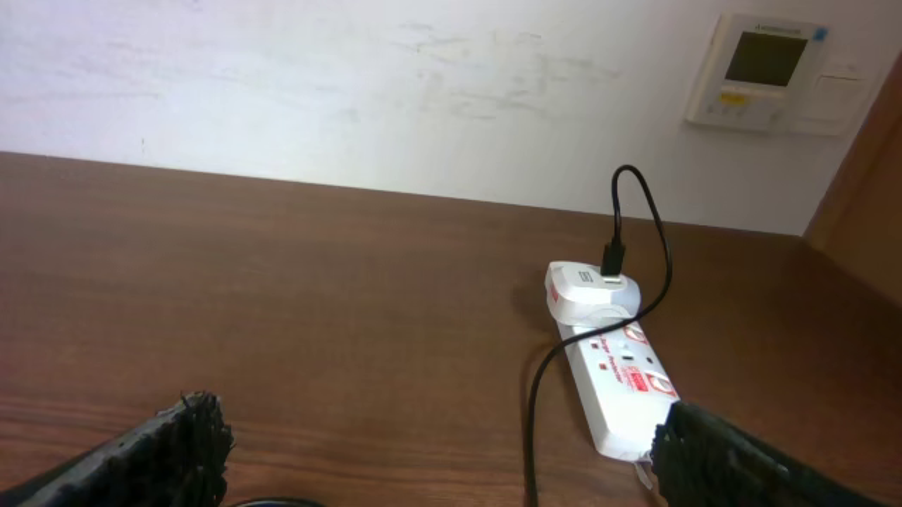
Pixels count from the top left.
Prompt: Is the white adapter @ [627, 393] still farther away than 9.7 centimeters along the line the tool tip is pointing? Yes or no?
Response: yes

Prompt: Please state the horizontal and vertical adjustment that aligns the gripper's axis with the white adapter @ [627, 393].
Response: 12.0 centimeters right; 14.1 centimeters down

